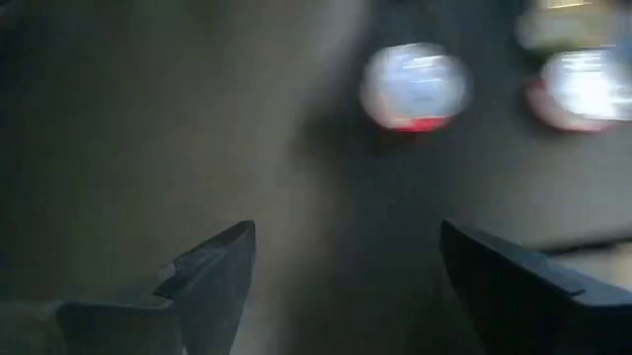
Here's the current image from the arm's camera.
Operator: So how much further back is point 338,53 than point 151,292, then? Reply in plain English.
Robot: Roughly 11.7 in farther from the camera.
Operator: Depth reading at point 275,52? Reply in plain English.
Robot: The camera is 13.8 in from point 275,52.
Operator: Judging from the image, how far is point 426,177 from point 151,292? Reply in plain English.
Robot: Close to 11.7 in.
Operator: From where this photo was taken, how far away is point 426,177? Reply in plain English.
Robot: Roughly 12.7 in from the viewpoint.
